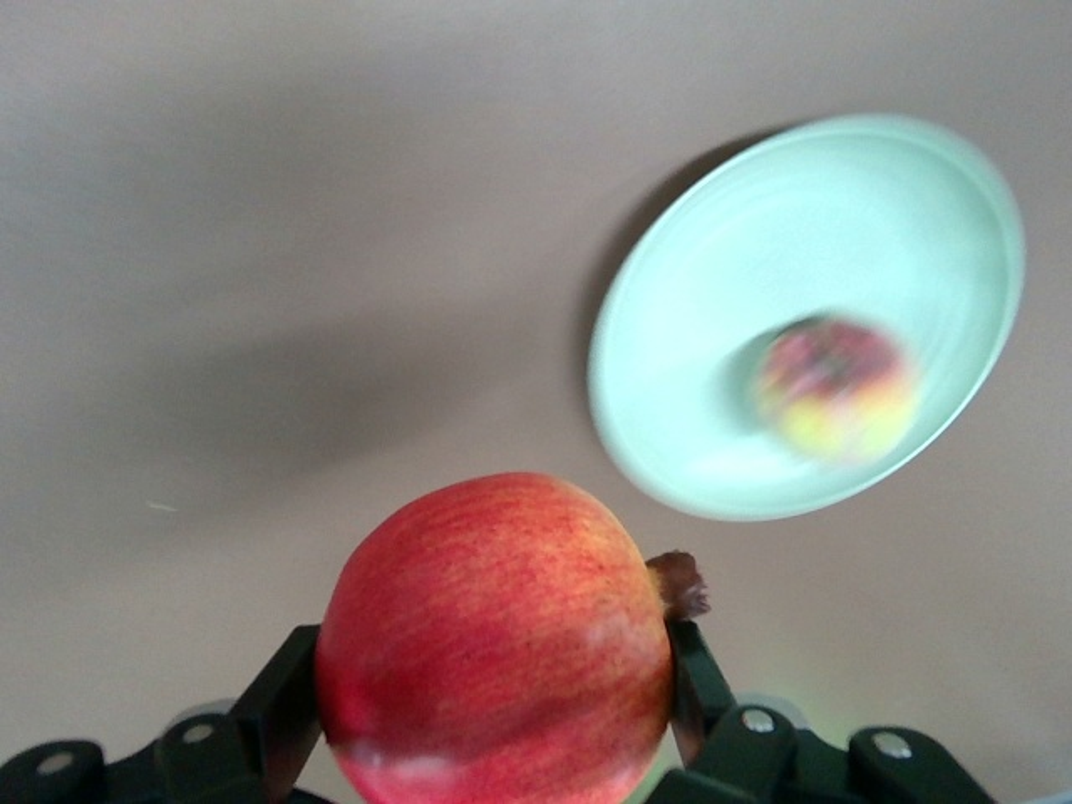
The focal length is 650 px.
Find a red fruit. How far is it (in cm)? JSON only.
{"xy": [496, 669], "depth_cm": 11.5}
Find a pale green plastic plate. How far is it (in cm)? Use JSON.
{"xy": [876, 218], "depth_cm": 32.2}
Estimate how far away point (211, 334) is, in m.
0.323
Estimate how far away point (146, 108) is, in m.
0.268
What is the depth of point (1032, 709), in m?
0.597
